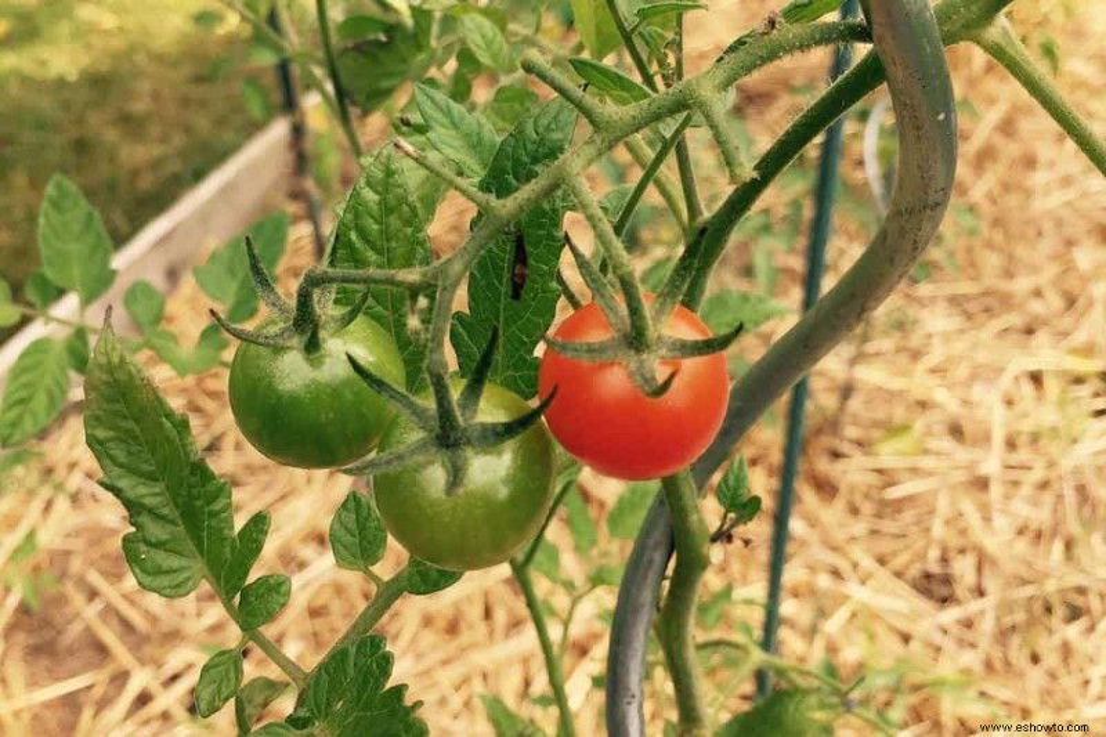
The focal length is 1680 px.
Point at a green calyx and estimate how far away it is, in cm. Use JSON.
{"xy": [445, 421], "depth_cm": 29.3}
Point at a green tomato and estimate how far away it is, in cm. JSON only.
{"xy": [479, 498], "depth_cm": 30.0}
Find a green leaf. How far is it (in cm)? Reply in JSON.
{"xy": [499, 257], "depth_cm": 32.9}
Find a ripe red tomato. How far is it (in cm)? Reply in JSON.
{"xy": [626, 411], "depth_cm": 29.0}
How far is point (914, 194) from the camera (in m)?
0.304
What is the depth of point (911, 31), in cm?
28.0
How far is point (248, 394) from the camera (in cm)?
31.7
